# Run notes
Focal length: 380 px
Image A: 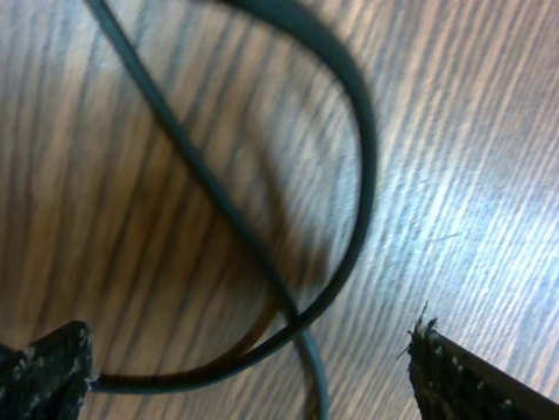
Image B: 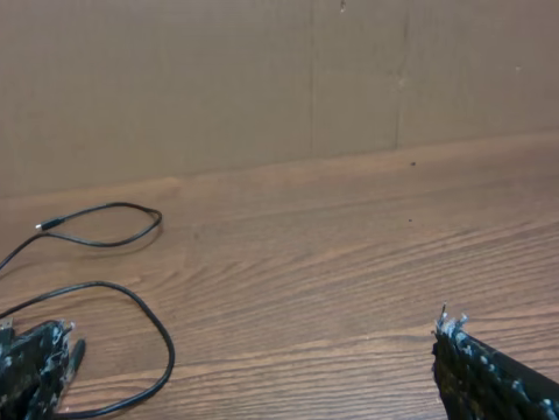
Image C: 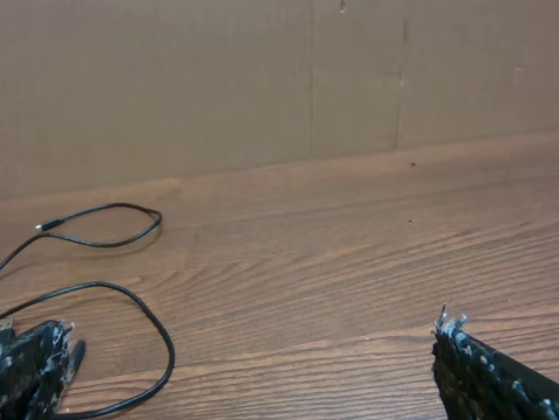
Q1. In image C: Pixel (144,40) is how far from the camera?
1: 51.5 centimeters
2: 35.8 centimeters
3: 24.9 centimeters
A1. 1: 51.5 centimeters

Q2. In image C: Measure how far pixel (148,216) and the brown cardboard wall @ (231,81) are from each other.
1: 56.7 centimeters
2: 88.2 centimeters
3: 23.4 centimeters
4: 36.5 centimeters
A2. 3: 23.4 centimeters

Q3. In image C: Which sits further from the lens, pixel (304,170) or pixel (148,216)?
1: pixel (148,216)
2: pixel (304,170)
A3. 2: pixel (304,170)

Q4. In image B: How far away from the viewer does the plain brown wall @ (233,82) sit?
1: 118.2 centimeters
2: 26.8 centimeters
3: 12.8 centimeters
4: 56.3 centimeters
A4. 4: 56.3 centimeters

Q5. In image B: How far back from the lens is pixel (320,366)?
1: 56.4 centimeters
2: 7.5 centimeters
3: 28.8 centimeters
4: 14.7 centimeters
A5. 3: 28.8 centimeters

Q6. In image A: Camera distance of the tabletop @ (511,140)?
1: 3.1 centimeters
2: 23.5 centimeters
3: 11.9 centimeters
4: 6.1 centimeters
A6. 3: 11.9 centimeters

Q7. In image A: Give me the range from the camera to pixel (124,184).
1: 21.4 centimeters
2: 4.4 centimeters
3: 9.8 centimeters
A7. 3: 9.8 centimeters

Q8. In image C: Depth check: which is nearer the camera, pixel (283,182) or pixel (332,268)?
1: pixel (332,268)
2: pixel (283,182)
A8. 1: pixel (332,268)

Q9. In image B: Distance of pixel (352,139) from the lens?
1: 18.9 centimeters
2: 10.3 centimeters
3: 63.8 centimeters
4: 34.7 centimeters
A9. 3: 63.8 centimeters

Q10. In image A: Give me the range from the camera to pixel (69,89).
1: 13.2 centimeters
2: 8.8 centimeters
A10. 2: 8.8 centimeters

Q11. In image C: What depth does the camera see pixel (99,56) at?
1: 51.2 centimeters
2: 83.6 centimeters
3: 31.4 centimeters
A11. 1: 51.2 centimeters

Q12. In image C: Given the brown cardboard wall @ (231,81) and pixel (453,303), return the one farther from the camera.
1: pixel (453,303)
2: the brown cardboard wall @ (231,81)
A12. 2: the brown cardboard wall @ (231,81)

